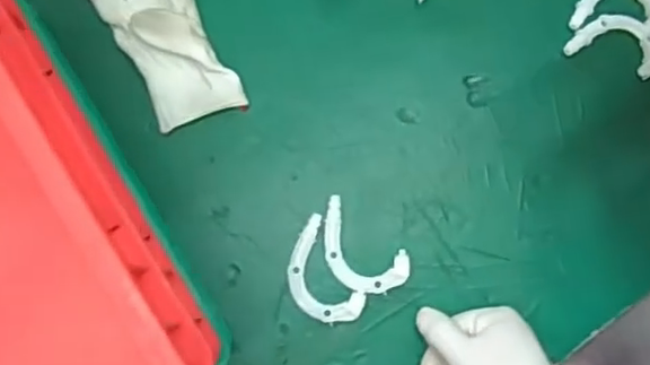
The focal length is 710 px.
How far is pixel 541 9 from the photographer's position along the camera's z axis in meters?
0.585

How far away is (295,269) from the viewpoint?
551 mm

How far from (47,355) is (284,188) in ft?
0.738

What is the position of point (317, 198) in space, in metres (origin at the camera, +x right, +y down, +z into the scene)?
(-0.006, 0.013, 0.563)

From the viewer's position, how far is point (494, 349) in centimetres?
49.3

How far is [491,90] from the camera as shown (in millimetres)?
580

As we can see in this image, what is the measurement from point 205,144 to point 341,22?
152 mm

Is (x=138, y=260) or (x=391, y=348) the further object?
(x=391, y=348)

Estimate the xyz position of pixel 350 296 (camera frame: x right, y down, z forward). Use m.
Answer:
(0.020, 0.088, 0.545)

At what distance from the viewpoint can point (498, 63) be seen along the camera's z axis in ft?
1.910

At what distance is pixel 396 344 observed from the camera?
0.550 m

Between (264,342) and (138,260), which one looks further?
(264,342)

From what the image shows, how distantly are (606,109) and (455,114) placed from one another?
130 millimetres

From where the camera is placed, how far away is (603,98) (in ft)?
1.903

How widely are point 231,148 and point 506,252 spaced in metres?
0.235

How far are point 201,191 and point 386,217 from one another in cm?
14.8

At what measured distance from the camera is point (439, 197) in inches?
22.36

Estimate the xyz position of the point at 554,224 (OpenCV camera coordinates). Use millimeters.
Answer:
(189, 34, 568)

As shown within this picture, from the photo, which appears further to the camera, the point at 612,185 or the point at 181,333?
the point at 612,185

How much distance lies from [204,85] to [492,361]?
0.302 metres

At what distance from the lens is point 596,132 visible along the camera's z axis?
580 mm
